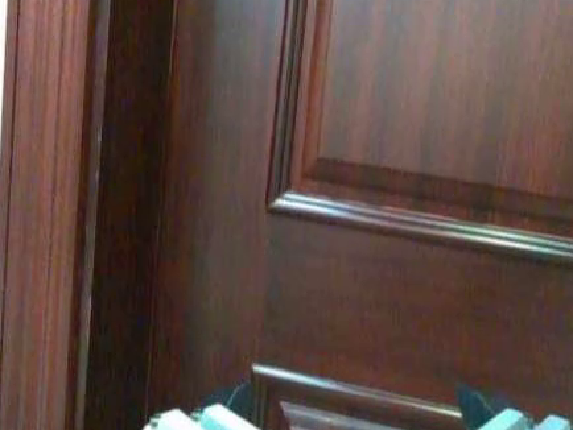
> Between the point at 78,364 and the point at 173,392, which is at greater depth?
The point at 173,392.
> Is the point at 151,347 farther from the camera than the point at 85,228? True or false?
True.
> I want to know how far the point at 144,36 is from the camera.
~41.0 cm.
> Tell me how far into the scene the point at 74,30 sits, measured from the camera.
~36.3 cm.
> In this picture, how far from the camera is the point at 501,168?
~38.9 cm.
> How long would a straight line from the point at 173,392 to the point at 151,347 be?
~4.3 cm.
